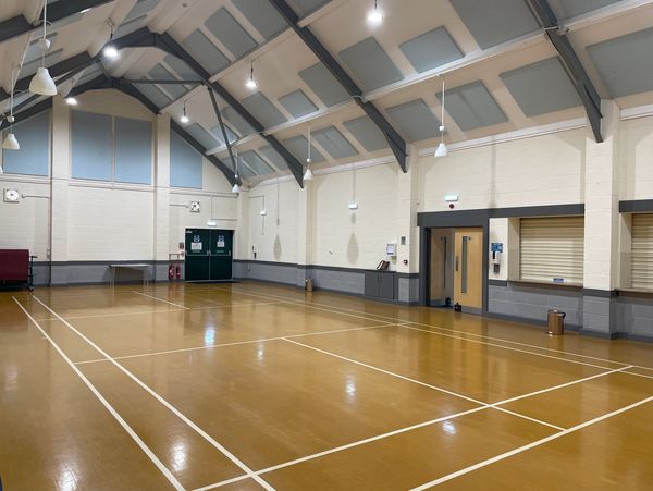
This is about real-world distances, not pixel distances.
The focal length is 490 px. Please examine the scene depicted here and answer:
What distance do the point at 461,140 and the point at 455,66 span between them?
7.55 ft

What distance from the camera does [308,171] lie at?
1419cm

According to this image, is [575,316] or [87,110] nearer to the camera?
[575,316]

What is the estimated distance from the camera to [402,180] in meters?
13.3

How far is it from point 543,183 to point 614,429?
6.69 metres

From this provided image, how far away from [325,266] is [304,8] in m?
8.22

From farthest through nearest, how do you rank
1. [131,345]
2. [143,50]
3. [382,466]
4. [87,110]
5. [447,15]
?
[87,110]
[143,50]
[447,15]
[131,345]
[382,466]

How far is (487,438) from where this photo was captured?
433cm

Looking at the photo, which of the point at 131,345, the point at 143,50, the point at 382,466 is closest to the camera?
the point at 382,466

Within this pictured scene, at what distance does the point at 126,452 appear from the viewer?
392 cm

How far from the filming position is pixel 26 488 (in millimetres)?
3314

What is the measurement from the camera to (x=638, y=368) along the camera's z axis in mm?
6949

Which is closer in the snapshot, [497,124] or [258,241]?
[497,124]

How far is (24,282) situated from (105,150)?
524 centimetres

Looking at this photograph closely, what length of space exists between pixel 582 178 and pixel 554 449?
6.98 meters

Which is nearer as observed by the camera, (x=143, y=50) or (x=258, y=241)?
(x=143, y=50)

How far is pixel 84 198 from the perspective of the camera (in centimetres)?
1716

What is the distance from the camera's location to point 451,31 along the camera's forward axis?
9.55 metres

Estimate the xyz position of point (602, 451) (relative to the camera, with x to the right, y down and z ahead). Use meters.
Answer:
(2.29, 1.71, 4.09)

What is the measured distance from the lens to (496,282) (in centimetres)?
1123

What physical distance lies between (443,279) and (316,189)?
5677 mm

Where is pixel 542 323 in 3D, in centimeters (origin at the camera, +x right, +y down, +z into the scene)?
(452, 164, 1032)

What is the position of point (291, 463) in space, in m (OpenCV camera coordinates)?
(-0.27, 1.67, 3.78)
